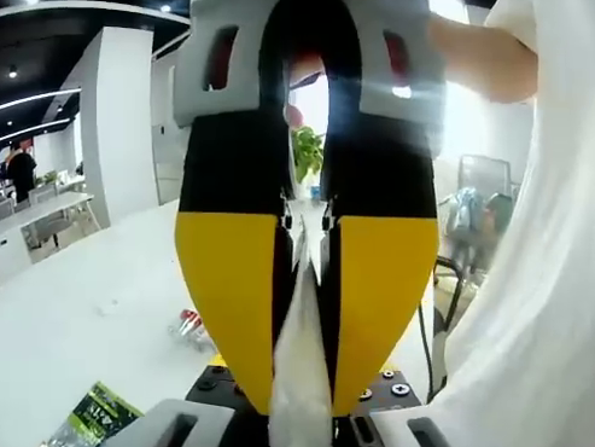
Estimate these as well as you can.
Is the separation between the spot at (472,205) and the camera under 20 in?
No
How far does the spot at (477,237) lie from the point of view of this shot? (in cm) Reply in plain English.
The camera sees the spot at (477,237) at a depth of 130.4 cm.
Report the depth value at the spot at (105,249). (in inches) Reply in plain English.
From where the picture was taken, the spot at (105,249) is about 26.8 in away.
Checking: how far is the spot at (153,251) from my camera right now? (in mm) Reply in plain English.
Relative to the camera, the spot at (153,251) sits at a depth of 666 mm.
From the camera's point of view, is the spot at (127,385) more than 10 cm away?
Yes
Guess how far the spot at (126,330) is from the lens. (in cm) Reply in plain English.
In camera coordinates, the spot at (126,330) has a depth of 36.3 cm.
